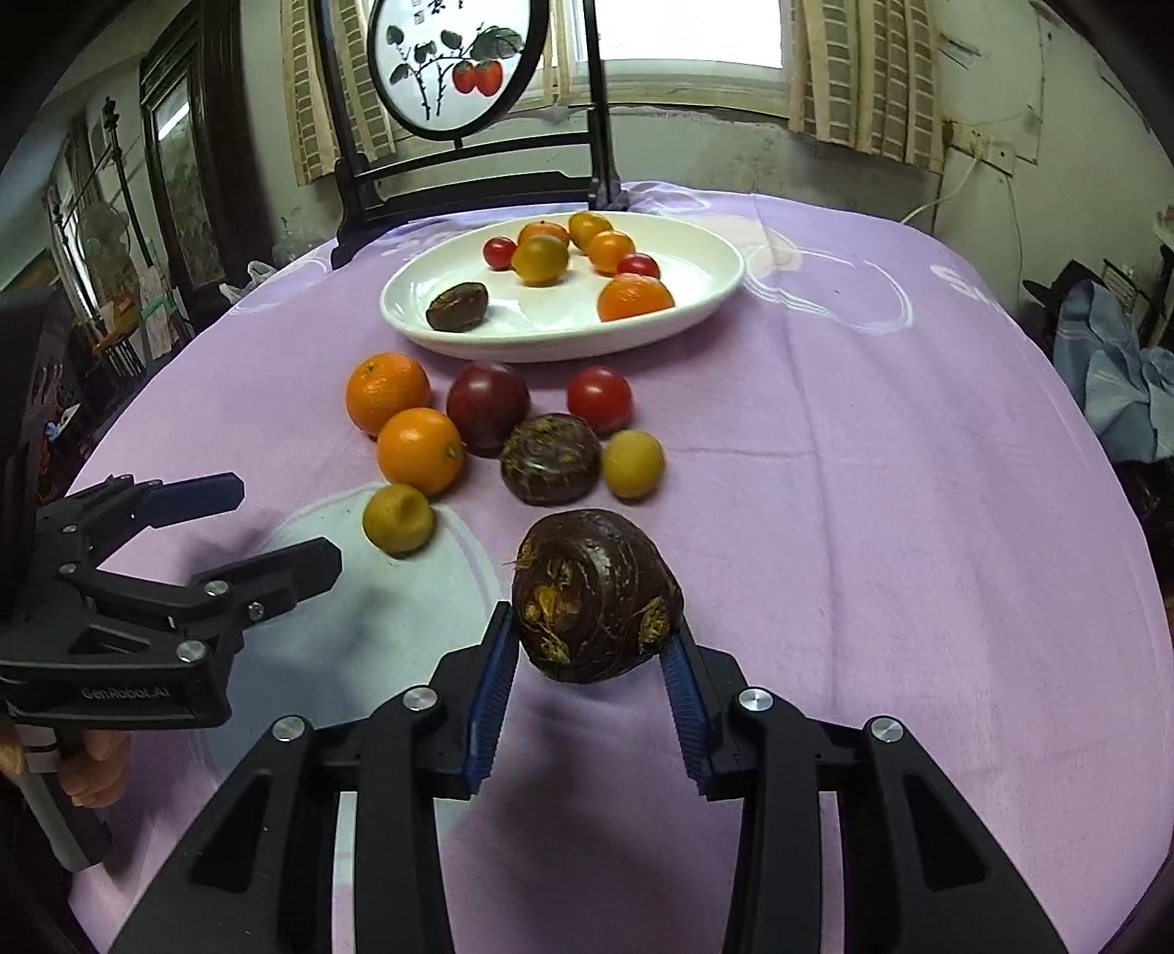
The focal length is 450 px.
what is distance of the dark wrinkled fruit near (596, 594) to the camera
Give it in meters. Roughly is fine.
~0.10 m
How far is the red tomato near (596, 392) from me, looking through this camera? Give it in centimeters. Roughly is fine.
~19 cm
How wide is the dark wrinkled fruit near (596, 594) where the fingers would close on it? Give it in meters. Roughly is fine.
~0.04 m
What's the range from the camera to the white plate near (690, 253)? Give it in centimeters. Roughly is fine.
~31 cm
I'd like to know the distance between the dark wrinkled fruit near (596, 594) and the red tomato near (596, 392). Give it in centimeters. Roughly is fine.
~12 cm
